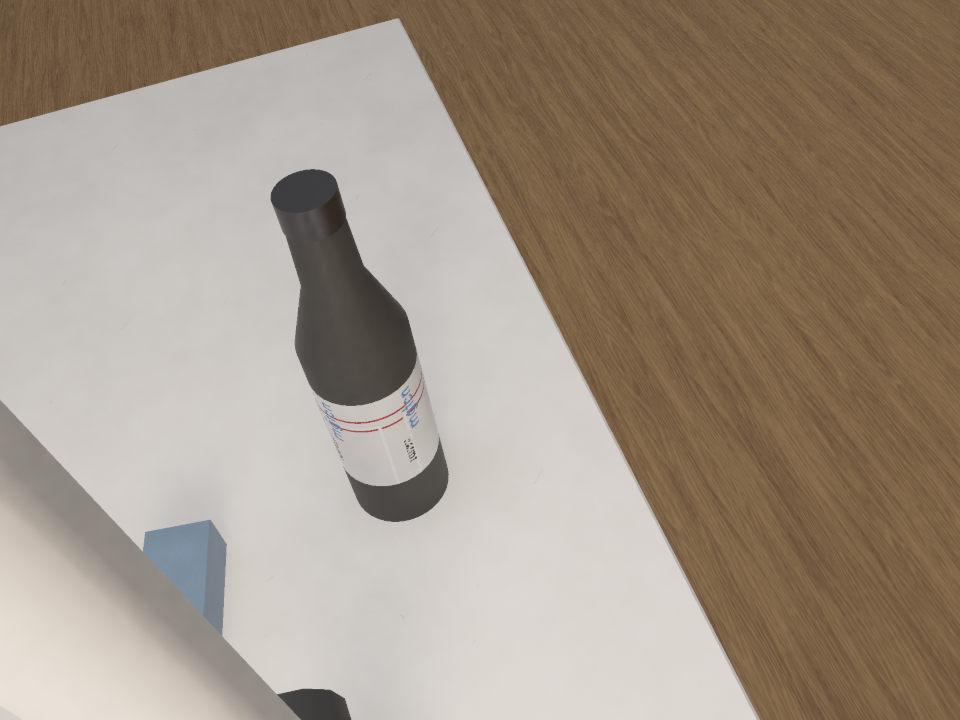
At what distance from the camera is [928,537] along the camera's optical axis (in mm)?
1480

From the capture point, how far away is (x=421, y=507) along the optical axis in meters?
0.555

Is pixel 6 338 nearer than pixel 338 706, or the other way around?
pixel 338 706

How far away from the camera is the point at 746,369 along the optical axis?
5.725ft

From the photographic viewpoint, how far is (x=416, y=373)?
1.605 feet

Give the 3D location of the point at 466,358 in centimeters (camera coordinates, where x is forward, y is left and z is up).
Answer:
(63.9, 0.9, 0.1)

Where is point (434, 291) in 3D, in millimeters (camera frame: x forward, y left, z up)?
(686, 34, 51)

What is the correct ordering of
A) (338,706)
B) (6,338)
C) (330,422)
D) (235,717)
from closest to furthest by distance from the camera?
(235,717) → (338,706) → (330,422) → (6,338)

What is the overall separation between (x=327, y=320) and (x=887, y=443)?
140.9 centimetres

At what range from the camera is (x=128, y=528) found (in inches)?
22.85

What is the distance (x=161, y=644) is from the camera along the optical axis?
8.38 inches

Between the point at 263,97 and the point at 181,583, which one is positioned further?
the point at 263,97

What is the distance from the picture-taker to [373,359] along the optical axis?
17.89 inches

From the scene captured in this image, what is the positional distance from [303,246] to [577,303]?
1.527m

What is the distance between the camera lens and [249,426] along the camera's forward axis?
0.623 meters

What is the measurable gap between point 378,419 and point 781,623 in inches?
44.51

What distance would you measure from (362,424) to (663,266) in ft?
5.087

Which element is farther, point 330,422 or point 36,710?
point 330,422

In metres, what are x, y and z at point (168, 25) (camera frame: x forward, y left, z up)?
(2.917, 0.985, 1.058)

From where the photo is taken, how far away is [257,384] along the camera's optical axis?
647mm

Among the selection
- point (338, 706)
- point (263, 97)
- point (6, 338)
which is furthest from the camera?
point (263, 97)

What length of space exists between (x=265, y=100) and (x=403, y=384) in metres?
0.511

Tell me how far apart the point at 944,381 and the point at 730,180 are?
679 millimetres
